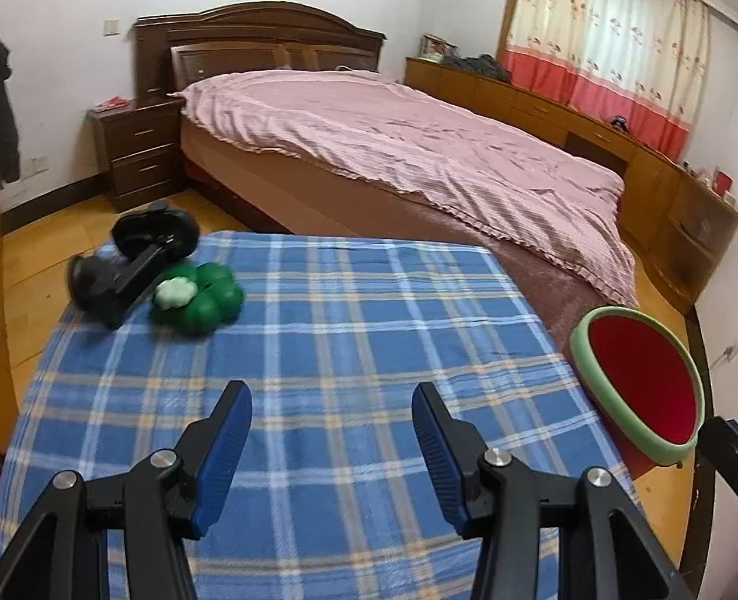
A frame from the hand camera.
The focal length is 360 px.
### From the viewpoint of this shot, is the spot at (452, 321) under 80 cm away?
Yes.

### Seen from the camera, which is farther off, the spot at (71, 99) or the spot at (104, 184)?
I think the spot at (104, 184).

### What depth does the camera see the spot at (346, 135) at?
112 cm or so.

